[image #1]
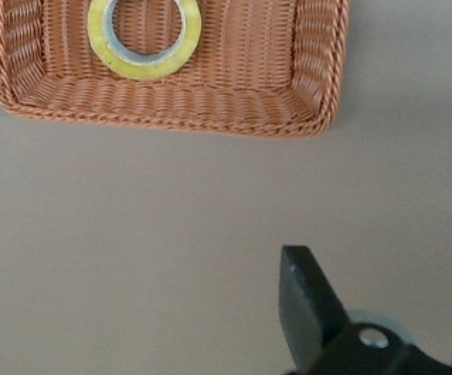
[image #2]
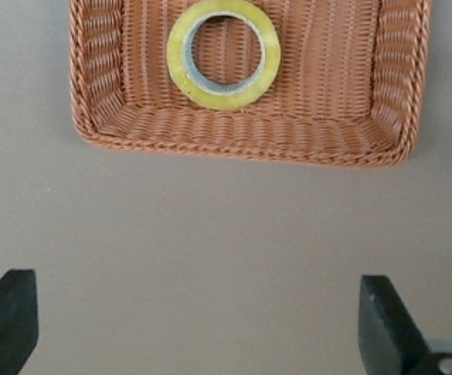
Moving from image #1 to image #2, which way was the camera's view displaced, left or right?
left
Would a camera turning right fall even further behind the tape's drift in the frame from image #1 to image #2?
no
